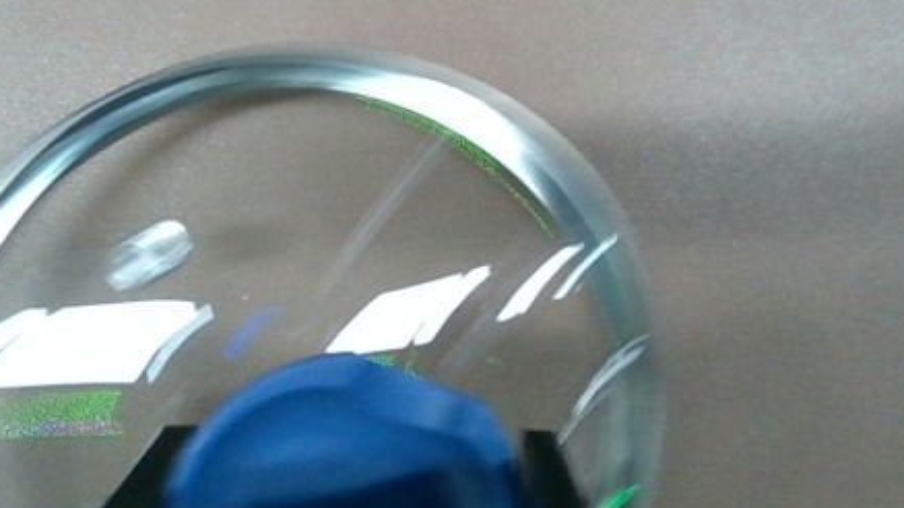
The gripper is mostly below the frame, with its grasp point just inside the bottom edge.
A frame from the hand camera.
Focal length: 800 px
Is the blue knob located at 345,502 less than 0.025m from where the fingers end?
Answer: No
